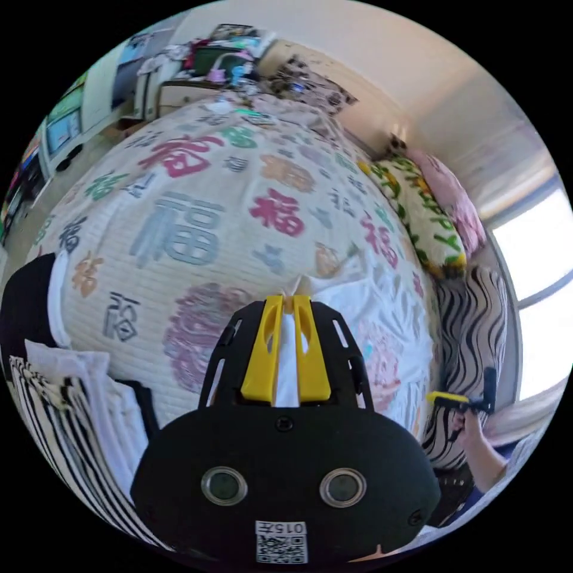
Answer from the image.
Work out how far pixel column 173, row 394 is from the camera's viewpoint. [inches]
Answer:
around 6.8 inches
Work out how far pixel column 219, row 255 is from the camera's viewpoint. [inches]
Answer:
around 10.3 inches
Work out how far pixel column 312, row 165 is from the camera's viewpoint. [inches]
Answer:
around 20.3 inches
Work out how far pixel column 334, row 156 is from the camera's viewpoint. [inches]
Answer:
around 26.1 inches
Work out how far pixel column 400, row 346 is from the camera's viewpoint. [inches]
Answer:
around 16.8 inches
Work out how far pixel column 246, row 243 is from the camera's viewpoint. [inches]
Answer:
around 11.5 inches
What is the true 3D distance from pixel column 219, row 255 to pixel column 334, row 156? [inches]
Answer:
around 32.3 inches
I need to know: is pixel column 221, row 280 over 18 inches from the camera? Return a boolean.
Answer:
false
